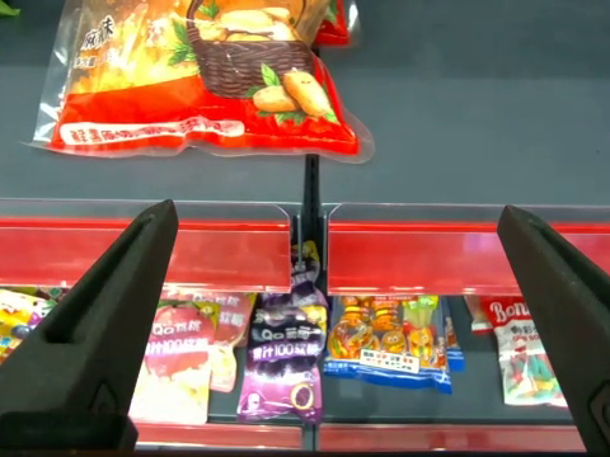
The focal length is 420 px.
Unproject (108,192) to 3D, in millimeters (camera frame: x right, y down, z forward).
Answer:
(-93, -17, 199)

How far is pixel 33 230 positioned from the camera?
195 mm

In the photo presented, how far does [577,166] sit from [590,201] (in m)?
0.03

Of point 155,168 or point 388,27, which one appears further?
point 388,27

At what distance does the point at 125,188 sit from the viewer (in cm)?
20.0

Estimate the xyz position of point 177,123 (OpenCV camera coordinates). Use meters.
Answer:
(-0.064, -0.052, 0.211)

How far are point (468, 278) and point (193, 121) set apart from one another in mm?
153

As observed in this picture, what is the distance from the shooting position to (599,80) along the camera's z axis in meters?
0.26

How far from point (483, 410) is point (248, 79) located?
454 millimetres

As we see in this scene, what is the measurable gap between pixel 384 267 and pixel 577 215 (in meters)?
0.09

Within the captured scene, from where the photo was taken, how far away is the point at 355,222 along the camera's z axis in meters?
0.19

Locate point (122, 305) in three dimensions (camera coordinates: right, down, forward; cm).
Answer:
(-3.9, 1.7, 8.9)

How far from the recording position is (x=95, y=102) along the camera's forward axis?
0.698 feet

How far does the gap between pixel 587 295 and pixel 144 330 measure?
0.332 ft

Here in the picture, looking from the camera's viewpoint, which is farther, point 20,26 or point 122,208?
point 20,26

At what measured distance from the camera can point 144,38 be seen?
0.20 meters

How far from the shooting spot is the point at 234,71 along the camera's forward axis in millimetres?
198

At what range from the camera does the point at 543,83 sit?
0.842ft

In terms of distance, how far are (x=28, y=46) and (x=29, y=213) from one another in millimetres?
166

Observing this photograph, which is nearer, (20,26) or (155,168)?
(155,168)

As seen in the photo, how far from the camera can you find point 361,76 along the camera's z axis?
0.26 m

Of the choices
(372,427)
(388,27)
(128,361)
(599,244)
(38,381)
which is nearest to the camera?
(38,381)

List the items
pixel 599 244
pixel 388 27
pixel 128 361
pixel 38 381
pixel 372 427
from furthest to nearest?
pixel 372 427 → pixel 388 27 → pixel 599 244 → pixel 128 361 → pixel 38 381
